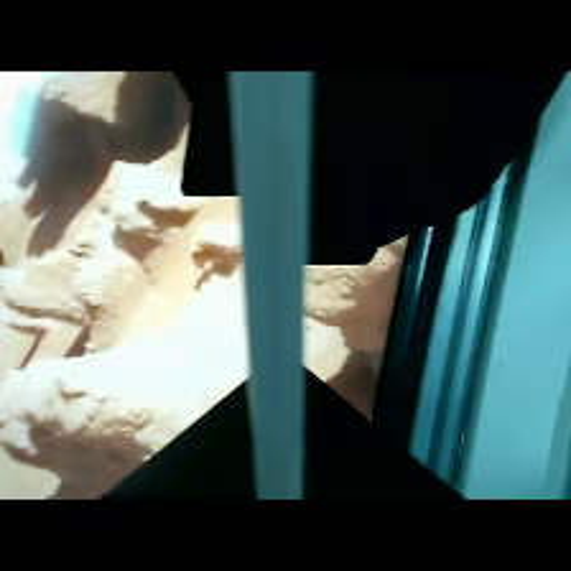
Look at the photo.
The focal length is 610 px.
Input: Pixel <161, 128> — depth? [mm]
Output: 411 mm.
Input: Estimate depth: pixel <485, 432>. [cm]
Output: 44 cm.
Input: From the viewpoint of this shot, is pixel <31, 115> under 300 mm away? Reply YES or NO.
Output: NO.
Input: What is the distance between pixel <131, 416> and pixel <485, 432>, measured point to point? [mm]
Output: 251 mm.
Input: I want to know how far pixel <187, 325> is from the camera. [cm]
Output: 41 cm.
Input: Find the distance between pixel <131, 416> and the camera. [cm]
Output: 41 cm.
